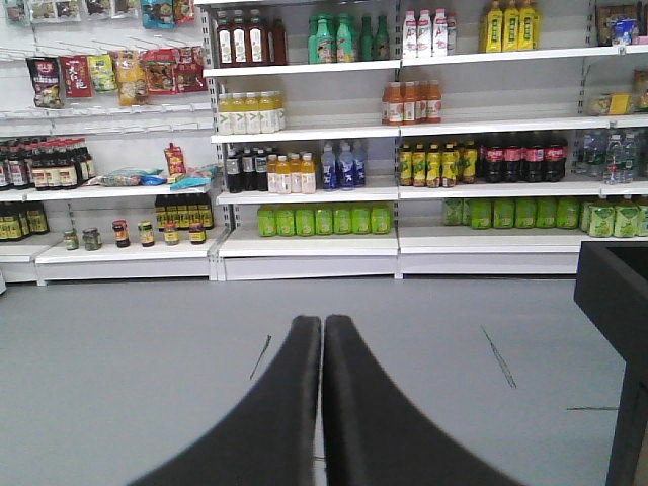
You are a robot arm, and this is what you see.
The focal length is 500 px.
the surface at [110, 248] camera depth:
8.6 ft.
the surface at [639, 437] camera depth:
2.4 ft.
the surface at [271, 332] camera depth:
6.6 ft.
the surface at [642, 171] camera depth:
7.7 ft.
